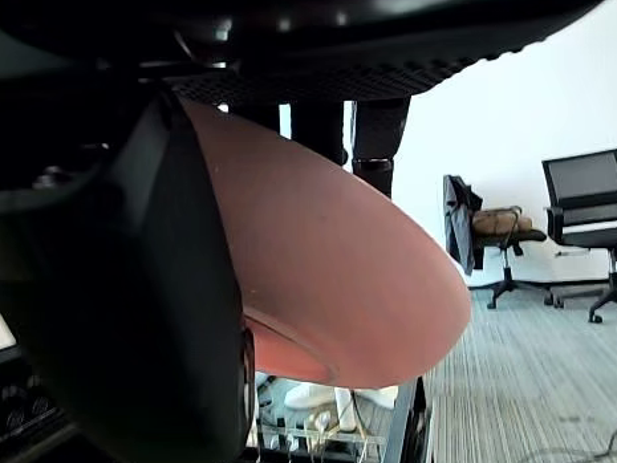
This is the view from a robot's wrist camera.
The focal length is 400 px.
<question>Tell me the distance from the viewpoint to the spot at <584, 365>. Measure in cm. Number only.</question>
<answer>184.0</answer>
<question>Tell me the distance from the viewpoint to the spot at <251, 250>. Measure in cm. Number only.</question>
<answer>8.3</answer>
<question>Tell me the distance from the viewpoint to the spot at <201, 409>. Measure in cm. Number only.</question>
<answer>6.8</answer>
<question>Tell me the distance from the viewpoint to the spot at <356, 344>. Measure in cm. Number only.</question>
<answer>9.8</answer>
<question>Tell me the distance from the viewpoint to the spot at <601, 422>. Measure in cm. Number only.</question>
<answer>137.8</answer>
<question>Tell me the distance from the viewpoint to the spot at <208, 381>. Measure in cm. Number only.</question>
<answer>6.7</answer>
